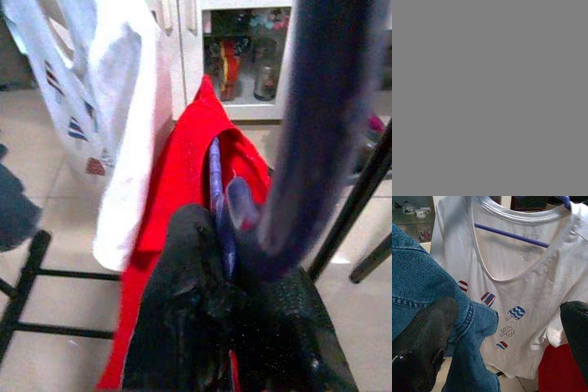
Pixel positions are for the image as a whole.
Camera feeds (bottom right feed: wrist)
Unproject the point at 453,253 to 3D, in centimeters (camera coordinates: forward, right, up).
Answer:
(41.6, -8.9, 10.1)

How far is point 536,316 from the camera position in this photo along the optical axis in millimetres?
372

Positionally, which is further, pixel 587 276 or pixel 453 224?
pixel 453 224

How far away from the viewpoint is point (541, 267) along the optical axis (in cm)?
30.9

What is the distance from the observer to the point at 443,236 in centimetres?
41.7

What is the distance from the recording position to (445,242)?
1.371ft

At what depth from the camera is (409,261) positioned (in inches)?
5.62

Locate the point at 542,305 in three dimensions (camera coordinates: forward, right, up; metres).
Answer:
(0.348, 0.110, -0.025)

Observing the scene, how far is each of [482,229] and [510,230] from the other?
68 mm

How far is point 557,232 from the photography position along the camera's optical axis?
273 mm

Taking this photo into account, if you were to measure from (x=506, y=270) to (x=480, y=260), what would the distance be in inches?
2.48

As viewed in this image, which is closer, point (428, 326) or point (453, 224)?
point (428, 326)

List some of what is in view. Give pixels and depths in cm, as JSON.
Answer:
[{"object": "T-shirt", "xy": [526, 277], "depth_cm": 33.8}]

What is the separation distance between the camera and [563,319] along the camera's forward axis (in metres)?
0.096

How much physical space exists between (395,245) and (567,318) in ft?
0.473

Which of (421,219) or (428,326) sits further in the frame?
(421,219)

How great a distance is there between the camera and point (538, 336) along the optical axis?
15.47 inches

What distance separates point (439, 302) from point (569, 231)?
24.4 centimetres
